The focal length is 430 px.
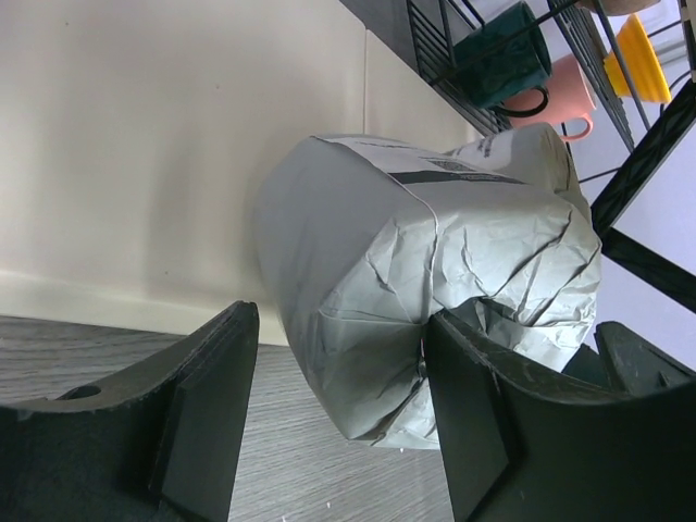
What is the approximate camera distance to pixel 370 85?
0.325m

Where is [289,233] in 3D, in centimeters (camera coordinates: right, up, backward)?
(-2.3, 1.2, -16.5)

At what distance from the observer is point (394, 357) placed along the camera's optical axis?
0.135 meters

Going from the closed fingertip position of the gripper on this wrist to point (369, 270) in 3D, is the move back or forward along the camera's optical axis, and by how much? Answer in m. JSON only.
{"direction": "back", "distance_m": 0.025}

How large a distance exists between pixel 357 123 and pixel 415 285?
0.673 feet

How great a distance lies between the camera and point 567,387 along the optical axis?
78mm

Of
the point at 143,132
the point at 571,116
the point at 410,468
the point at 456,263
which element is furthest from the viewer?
the point at 571,116

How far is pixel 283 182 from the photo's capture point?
0.190 m

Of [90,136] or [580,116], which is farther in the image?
[580,116]

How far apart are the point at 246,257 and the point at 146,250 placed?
4.9 centimetres

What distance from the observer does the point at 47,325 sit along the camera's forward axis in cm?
16.4

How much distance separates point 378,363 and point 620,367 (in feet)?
0.496

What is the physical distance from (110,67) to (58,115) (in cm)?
3.4

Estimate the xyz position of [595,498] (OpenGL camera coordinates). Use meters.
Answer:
(0.032, -0.031, -0.055)

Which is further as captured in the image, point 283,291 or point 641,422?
point 283,291

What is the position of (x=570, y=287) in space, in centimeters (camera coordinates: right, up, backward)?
(8.0, -0.9, -15.4)

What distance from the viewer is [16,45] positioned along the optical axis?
0.495 ft

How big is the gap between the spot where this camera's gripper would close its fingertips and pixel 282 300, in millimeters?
23

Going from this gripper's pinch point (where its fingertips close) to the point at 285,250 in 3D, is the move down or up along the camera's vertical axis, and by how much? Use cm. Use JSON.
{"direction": "up", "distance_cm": 2.3}

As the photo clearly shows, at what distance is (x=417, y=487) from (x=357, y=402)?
0.227 metres

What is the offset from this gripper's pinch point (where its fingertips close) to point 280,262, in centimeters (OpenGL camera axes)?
(-2.3, 1.9, -1.5)

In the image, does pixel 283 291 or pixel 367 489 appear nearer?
pixel 283 291

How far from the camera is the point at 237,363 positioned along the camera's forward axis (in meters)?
0.123

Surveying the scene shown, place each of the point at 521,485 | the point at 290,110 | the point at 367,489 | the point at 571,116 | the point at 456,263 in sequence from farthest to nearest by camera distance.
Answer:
the point at 571,116 → the point at 367,489 → the point at 290,110 → the point at 456,263 → the point at 521,485

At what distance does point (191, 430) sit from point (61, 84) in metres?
0.146

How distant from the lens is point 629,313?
680mm

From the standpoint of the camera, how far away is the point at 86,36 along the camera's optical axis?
0.170m
